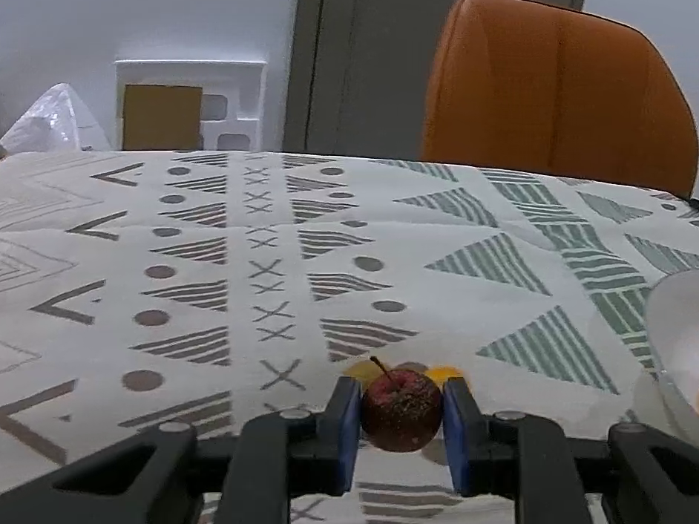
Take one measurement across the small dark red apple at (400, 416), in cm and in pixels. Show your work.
True size: about 2.2 cm
Endpoints: (392, 451), (411, 370)
Apparent size = sqrt((411 - 392)^2 + (451 - 370)^2) = 83 px
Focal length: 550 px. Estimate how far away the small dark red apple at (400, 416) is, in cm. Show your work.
Distance = focal length * true size / apparent size = 550 * 2.2 / 83 = 14.6 cm
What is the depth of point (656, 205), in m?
0.526
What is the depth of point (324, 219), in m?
0.380
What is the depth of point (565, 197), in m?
0.495
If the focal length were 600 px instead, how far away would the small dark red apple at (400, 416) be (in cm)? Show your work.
Distance = focal length * true size / apparent size = 600 * 2.2 / 83 = 15.9 cm
